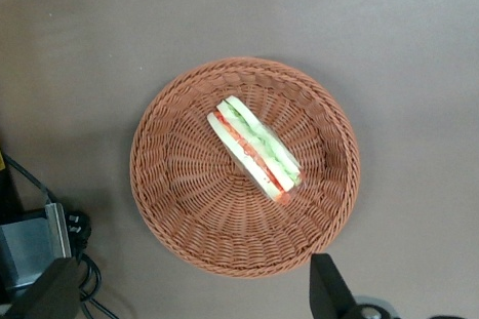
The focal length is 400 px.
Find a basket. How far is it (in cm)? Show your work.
Pixel: (184, 184)
Opposite edges: (129, 167), (359, 167)
Size in the image = 359 − 129 = 230 px
True size ≈ 29.1 cm
Depth = focal length × true size ÷ size in the image = 400 × 29.1 ÷ 230 = 50.6 cm
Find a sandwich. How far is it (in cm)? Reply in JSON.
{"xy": [254, 149], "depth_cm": 46.1}
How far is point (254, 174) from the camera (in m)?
0.445
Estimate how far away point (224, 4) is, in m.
0.519
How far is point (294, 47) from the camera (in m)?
0.527
